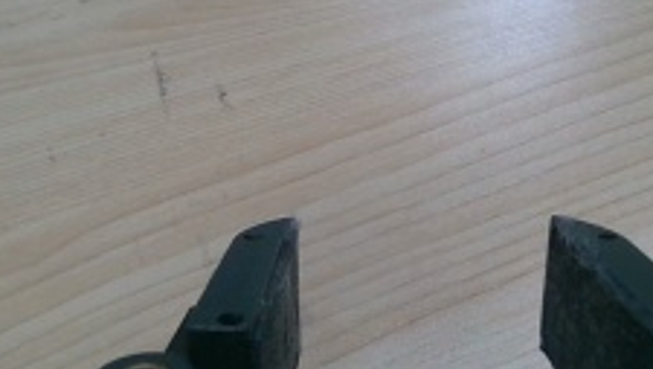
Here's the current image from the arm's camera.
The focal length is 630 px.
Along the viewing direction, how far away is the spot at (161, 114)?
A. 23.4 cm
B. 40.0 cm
A. 23.4 cm
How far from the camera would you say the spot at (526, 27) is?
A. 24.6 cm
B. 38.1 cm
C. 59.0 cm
A. 24.6 cm
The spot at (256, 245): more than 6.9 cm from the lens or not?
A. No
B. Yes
B. Yes
